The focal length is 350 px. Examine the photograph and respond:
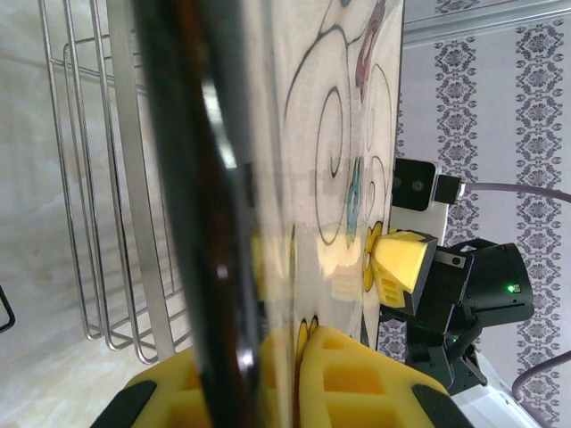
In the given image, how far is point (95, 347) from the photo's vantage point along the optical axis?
0.923 feet

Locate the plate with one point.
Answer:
(339,134)

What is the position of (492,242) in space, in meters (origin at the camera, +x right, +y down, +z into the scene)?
(0.211, 0.026, 0.345)

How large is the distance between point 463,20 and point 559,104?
0.23m

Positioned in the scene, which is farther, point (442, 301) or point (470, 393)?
point (470, 393)

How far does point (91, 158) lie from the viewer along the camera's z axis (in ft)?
0.94

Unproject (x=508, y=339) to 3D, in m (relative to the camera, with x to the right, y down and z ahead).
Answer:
(0.459, 0.246, 0.698)

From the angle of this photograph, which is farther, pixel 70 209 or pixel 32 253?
pixel 70 209

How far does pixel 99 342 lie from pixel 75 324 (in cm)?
3.0

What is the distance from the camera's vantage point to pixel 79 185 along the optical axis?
274mm

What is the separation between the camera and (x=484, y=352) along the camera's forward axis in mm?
718

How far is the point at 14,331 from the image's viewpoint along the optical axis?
22.5 cm

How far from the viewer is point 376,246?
220 millimetres

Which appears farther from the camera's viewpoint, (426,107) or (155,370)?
(426,107)

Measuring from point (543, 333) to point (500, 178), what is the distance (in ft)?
1.02

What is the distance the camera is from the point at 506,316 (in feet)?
1.06

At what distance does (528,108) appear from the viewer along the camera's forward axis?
0.63m
